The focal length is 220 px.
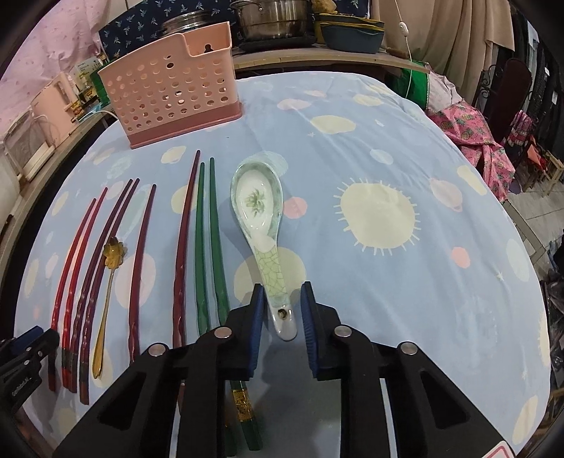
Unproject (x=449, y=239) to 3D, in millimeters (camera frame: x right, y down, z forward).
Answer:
(129, 2, 134)

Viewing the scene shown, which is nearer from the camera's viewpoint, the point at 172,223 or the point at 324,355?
the point at 324,355

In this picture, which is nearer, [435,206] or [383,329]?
[383,329]

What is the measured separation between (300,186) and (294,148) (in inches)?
2.17

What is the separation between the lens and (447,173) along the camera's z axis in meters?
0.173

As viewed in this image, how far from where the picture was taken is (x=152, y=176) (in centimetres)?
20.6

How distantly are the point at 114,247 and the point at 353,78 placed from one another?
505 millimetres

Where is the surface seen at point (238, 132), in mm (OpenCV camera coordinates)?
(-53, -122, 232)

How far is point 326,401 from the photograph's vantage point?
8.9 cm

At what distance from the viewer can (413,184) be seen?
16.6 cm

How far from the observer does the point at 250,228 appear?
0.143 metres

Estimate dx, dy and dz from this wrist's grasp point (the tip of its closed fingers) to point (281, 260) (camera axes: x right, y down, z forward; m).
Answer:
(-0.003, -0.022, 0.009)

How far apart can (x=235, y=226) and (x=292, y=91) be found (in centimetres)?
28.8

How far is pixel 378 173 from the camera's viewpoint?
0.572ft

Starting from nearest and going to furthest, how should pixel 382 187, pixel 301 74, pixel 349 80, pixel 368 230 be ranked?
pixel 368 230 → pixel 382 187 → pixel 349 80 → pixel 301 74

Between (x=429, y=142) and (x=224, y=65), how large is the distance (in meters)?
0.269

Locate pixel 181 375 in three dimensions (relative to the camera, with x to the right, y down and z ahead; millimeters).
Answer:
(-37, 51, 62)

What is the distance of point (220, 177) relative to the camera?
0.619 ft

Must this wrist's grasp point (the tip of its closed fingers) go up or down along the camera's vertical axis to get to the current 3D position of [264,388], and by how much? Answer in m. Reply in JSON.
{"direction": "down", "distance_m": 0.044}

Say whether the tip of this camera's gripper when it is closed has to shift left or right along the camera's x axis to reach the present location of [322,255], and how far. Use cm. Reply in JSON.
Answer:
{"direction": "right", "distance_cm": 2.4}

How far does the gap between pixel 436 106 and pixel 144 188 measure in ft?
3.011

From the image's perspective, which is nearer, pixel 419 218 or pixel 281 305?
pixel 281 305

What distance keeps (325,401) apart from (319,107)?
0.313 metres

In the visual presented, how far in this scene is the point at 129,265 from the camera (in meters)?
0.146

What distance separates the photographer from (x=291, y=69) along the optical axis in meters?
0.513

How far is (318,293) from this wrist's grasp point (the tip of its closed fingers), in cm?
2.0

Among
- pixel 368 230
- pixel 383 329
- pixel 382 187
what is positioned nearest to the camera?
pixel 383 329
